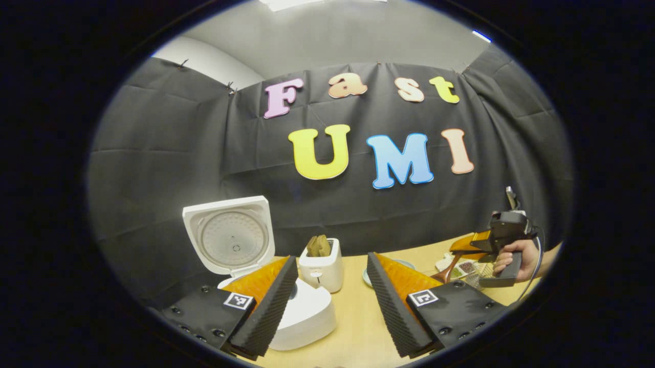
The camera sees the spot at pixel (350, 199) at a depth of eighty-eight centimetres.
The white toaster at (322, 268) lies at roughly forty-nine centimetres from the camera.
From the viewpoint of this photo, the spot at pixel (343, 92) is eighty-eight centimetres away.
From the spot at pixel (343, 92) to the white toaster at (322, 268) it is one hundred eight centimetres.
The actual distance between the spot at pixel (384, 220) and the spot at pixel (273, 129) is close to ninety-three centimetres.
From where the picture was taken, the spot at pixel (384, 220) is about eighty-five centimetres away.
